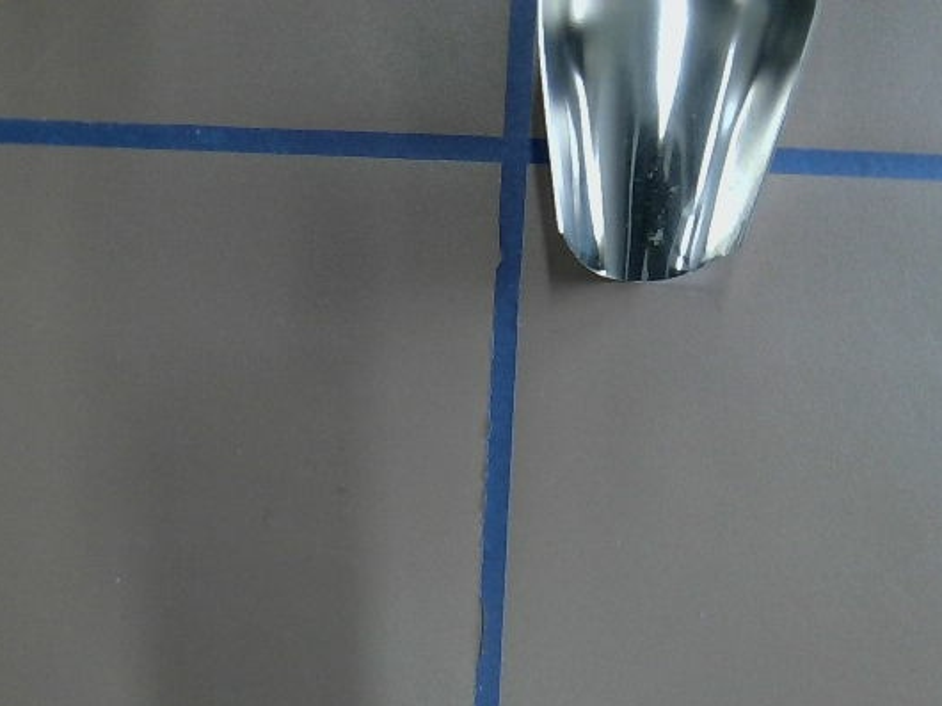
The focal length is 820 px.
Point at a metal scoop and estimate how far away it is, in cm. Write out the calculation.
Pixel: (660, 160)
Endpoints: (548, 140), (775, 140)
Apparent size = 775 - 548 = 227 px
Physical size ~ 8.2 cm
Depth = focal length * physical size / apparent size = 820 * 8.2 / 227 = 29.6 cm
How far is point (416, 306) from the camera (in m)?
0.330
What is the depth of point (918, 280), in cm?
32.6
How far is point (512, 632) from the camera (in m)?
0.335
